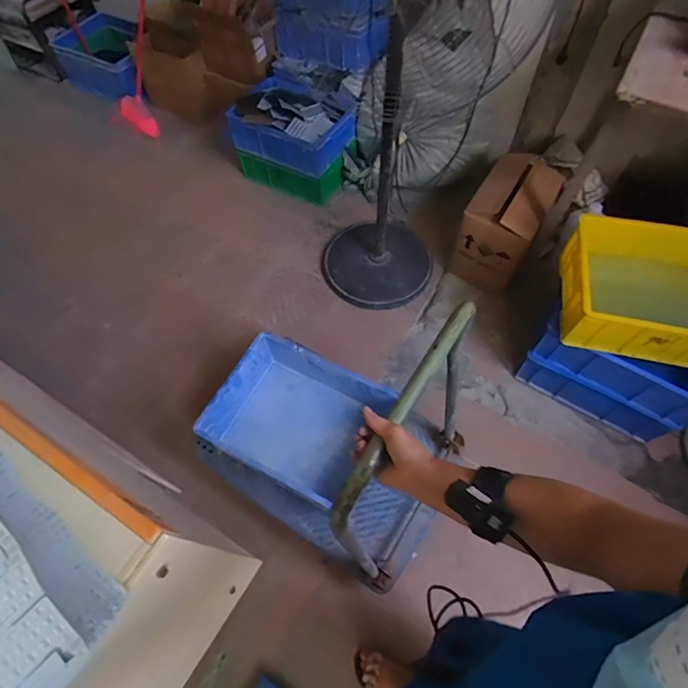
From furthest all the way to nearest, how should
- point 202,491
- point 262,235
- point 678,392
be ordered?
point 262,235, point 202,491, point 678,392

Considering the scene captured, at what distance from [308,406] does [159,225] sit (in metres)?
1.291

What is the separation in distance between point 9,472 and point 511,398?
1415mm

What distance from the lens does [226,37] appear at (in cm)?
206.4

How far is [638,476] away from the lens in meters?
1.360

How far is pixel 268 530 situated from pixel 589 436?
109.9 centimetres

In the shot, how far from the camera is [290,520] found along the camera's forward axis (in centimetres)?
123.5

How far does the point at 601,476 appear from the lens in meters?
1.383

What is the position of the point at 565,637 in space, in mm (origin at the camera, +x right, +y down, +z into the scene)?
(139, 184, 267)

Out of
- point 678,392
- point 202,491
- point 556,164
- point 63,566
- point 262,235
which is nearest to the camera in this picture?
point 63,566

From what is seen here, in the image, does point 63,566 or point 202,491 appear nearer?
point 63,566

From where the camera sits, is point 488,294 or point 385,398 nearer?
point 385,398

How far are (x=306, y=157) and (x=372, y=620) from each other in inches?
69.24

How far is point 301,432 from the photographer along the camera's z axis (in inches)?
51.78

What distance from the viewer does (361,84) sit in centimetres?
195.5

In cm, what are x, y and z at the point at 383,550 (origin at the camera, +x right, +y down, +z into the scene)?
(10.7, 56.0, 115.5)

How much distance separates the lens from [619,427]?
140.0 centimetres

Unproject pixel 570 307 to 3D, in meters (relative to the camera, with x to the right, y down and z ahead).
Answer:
(0.605, -0.098, 1.141)

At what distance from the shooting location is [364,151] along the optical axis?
2.067 metres

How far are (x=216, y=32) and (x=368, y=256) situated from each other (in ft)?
4.503

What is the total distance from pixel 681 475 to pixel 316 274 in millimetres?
1463

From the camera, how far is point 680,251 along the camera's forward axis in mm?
1158

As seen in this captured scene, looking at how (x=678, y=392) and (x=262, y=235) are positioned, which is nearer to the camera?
(x=678, y=392)
